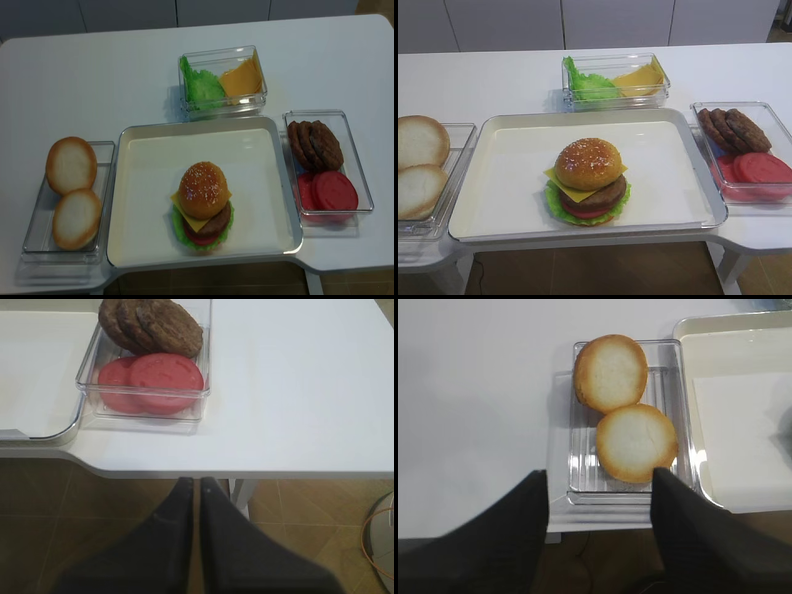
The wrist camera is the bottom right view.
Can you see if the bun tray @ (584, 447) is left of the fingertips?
Yes.

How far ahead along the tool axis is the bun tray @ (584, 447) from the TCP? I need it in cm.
Roughly 24.6 centimeters.

